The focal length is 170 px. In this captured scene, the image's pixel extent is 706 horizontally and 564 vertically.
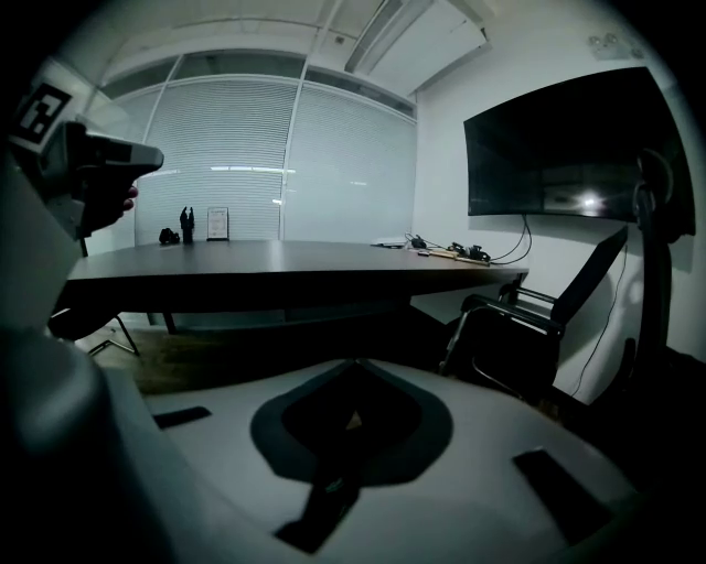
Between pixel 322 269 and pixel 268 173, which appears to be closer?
pixel 322 269

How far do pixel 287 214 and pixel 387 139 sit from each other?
122.1cm

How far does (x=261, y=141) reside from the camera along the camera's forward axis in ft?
3.20

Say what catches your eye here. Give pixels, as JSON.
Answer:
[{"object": "wall screen", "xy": [563, 149]}, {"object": "black office chair", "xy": [539, 321]}]

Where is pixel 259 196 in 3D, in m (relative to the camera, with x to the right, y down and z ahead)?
(-0.732, -0.613, 1.093)

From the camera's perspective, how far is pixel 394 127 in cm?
133.7

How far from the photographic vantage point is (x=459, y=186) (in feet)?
3.73

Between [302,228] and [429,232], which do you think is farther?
[429,232]

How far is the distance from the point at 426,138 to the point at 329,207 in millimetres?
1291

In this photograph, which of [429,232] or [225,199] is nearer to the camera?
[225,199]

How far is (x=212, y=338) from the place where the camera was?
107.6 centimetres

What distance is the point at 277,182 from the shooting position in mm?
1119

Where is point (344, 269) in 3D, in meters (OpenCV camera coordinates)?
(-0.018, -0.012, 0.269)

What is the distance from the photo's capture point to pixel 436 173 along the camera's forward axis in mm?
1328

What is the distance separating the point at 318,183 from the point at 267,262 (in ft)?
4.01

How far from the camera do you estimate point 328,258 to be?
376 millimetres

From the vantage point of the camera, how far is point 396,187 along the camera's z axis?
1.52 metres

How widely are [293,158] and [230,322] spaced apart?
1.47m
